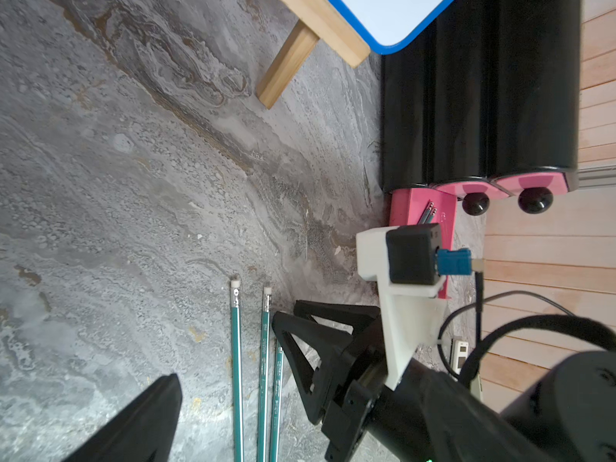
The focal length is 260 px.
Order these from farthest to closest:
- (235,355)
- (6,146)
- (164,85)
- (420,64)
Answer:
1. (420,64)
2. (235,355)
3. (164,85)
4. (6,146)

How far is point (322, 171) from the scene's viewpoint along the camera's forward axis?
276mm

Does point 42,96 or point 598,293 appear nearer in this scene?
point 42,96

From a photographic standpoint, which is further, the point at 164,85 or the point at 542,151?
the point at 542,151

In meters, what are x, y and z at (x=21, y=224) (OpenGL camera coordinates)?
(-0.142, 0.003, -0.123)

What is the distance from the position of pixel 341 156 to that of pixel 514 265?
0.701 m

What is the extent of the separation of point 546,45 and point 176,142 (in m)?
0.320

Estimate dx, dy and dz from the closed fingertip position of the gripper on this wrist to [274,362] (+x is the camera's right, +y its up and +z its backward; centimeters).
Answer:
(-2.8, -5.9, -13.6)

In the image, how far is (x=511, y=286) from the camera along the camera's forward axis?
713mm

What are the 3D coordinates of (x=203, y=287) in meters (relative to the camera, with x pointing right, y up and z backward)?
(-0.077, -0.039, -0.186)

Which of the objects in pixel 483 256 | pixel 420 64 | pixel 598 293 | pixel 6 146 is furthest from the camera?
pixel 483 256

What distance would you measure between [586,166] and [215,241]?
0.910 metres

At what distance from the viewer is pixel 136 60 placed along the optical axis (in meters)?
0.158

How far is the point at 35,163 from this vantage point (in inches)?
5.00

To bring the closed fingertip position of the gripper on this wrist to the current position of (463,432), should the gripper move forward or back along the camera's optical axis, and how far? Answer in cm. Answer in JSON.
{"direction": "back", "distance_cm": 2.4}

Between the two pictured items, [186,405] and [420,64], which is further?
[420,64]

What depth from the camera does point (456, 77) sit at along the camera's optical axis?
0.285 m

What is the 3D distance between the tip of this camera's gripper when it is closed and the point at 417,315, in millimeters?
87

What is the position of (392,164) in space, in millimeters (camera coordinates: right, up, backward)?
(105, 78, -329)

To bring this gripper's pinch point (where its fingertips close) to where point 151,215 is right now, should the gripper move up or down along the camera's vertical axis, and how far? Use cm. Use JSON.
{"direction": "up", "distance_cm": 6.1}

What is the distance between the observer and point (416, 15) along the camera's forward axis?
0.568ft

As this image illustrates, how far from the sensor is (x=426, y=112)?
0.308 meters

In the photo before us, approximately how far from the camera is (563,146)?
0.759ft

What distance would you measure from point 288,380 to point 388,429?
11.5cm

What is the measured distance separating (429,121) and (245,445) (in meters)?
0.358

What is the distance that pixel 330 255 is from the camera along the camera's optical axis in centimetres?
28.5

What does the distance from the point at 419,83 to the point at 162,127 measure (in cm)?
28.7
